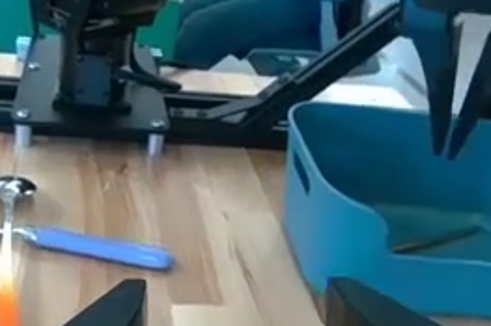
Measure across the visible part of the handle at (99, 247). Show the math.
True span ≈ 8.9 cm
Edges: (33, 236), (172, 260)
Apparent span = √((172 - 33)² + (260 - 236)²) = 141 px
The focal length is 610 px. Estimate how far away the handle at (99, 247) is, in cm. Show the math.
Distance from the camera = focal length × true span / apparent span = 610 × 8.9 / 141 = 38.5 cm
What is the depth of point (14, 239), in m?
0.381
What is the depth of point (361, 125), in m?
0.443
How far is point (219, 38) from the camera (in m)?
1.715
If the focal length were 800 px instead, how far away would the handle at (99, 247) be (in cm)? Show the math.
Distance from the camera = focal length × true span / apparent span = 800 × 8.9 / 141 = 50.5 cm
